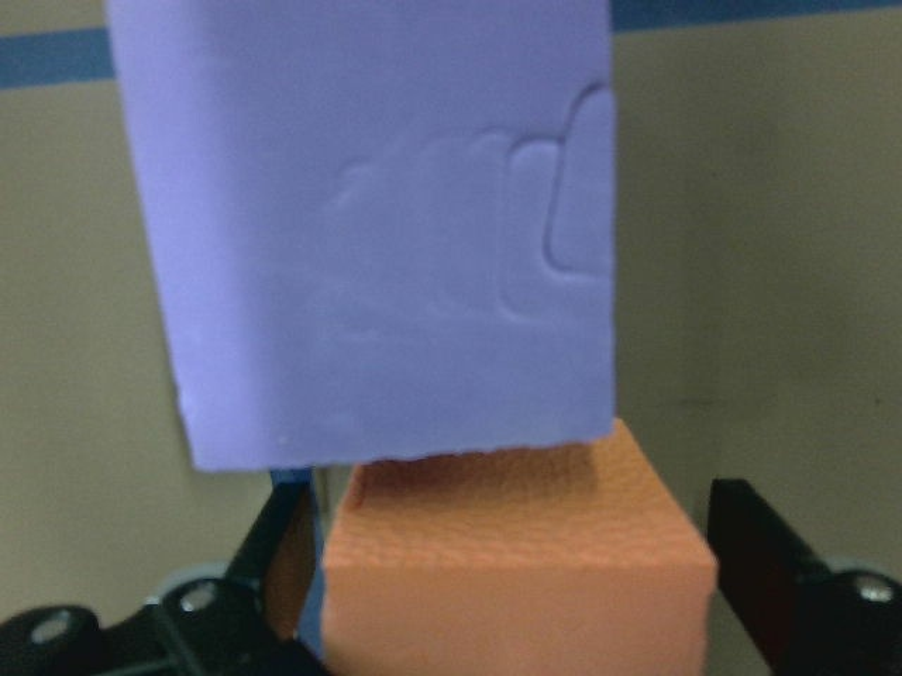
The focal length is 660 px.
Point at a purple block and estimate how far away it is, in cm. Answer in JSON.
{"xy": [381, 226], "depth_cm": 8.2}
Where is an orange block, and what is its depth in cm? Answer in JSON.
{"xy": [515, 562], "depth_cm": 9.7}
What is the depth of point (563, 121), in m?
0.080
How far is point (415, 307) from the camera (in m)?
0.084
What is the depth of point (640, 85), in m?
0.136
